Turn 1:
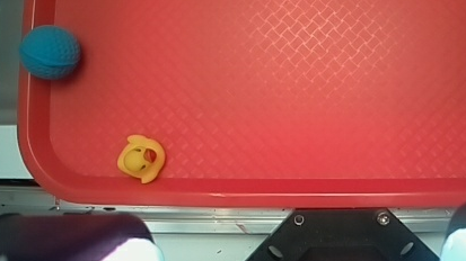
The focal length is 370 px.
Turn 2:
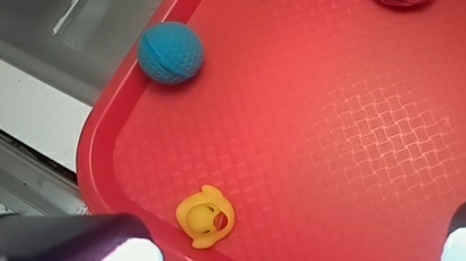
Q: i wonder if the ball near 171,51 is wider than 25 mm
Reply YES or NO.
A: YES.
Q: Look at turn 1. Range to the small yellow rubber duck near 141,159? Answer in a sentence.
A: From where the picture was taken, the small yellow rubber duck near 141,159 is about 263 mm away.
